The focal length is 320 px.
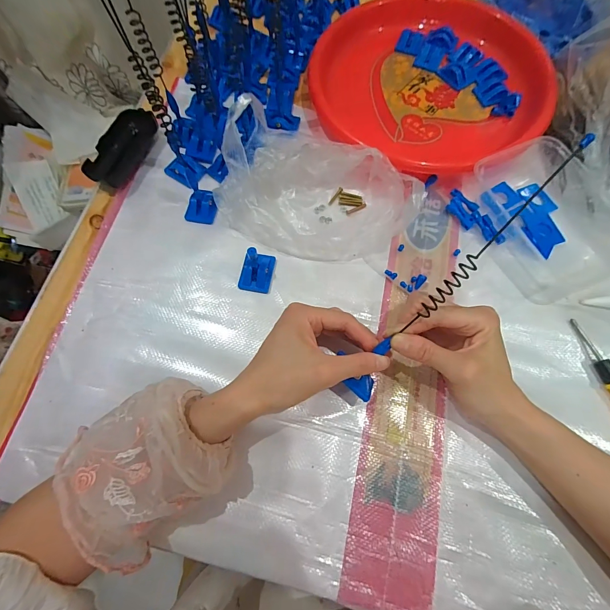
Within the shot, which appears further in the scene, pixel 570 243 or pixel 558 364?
pixel 570 243

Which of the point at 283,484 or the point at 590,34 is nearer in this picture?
the point at 283,484

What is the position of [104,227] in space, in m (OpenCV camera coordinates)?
(-0.240, -0.092, 0.380)

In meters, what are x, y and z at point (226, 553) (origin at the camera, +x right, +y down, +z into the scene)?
(-0.068, 0.214, 0.270)

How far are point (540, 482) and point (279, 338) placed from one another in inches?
10.19

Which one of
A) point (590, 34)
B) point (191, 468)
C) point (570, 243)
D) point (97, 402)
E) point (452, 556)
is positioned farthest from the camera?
point (590, 34)

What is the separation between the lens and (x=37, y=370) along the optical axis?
32.3 centimetres

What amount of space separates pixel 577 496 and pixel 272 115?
50.9 centimetres

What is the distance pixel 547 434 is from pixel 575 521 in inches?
3.29

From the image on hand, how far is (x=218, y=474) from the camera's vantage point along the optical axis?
242mm

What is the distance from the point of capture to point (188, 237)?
0.38 metres

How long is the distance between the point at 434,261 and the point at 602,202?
0.615 feet

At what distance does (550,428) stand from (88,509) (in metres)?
0.36

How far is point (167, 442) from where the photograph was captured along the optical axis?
223 mm

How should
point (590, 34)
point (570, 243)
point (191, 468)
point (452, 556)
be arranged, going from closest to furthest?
point (191, 468), point (452, 556), point (570, 243), point (590, 34)

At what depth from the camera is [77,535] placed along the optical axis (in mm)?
212

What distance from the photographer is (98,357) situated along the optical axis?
1.072 ft

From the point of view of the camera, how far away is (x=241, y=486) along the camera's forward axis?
284 millimetres

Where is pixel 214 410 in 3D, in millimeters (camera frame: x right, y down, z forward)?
(-73, 84, 252)

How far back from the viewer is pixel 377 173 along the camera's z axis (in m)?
0.38

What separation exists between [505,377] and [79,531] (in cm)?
33.8

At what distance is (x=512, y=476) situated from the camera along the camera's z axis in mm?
292

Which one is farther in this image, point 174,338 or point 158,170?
point 158,170
